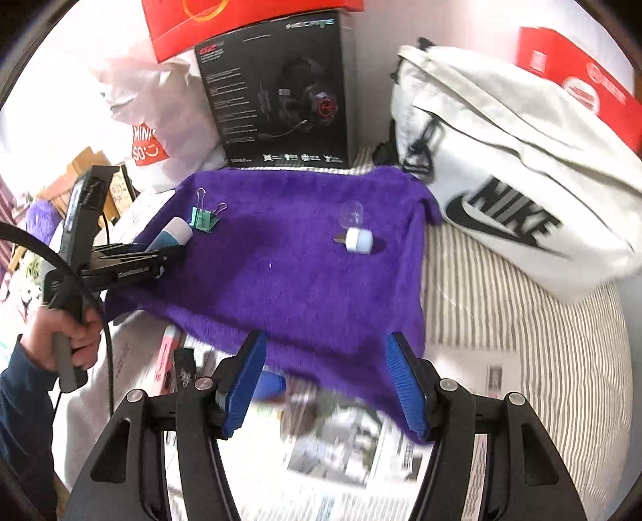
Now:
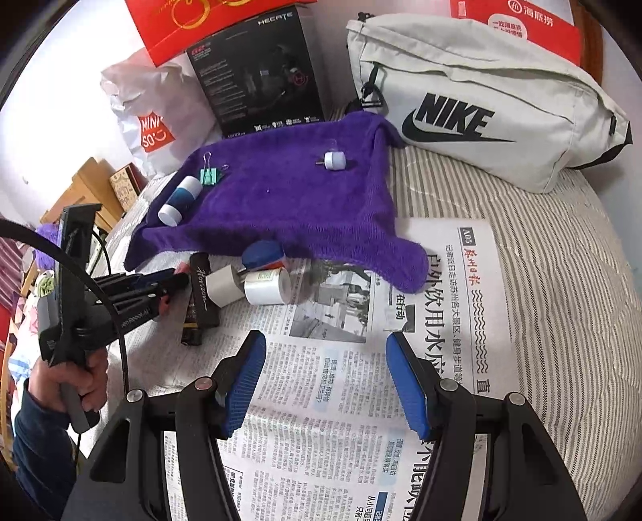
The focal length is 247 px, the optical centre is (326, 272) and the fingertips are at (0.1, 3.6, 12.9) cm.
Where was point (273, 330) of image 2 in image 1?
[269, 460]
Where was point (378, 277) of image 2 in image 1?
[390, 423]
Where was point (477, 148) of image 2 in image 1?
[527, 252]
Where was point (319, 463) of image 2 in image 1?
out of view
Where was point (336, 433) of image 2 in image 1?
out of view
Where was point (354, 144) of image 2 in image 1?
[384, 215]
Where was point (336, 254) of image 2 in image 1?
[347, 386]
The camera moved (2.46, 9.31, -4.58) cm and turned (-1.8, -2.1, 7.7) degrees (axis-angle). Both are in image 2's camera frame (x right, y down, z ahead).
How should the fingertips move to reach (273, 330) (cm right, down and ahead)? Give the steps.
In image 1: (269, 460)
Lens distortion: too large to triangulate
Depth by eye ≈ 19.4 cm
Right of the camera ≈ -4.3 cm
Down from the camera ≈ 4.7 cm
Offset = (right, down, depth) - fingertips = (-4.3, 4.7, 19.4) - (0.1, 3.6, 12.9) = (-4.4, 1.1, 6.5) cm
Between the fingers? no
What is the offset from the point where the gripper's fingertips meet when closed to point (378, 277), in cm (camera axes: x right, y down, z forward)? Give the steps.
In image 1: (390, 423)
Lens distortion: too large to triangulate
Depth by eye ≈ 20.0 cm
Right of the camera = (x - centre x) · depth / focal length = (378 - 326) · 20.0 / 247 = 4.2 cm
Down from the camera = (y - centre y) · depth / focal length = (277 - 272) · 20.0 / 247 = 0.4 cm
Offset = (right, down, depth) - fingertips = (4.2, 0.4, 20.0) - (0.1, 3.6, 12.9) = (4.1, -3.2, 7.1) cm
Between the fingers? no
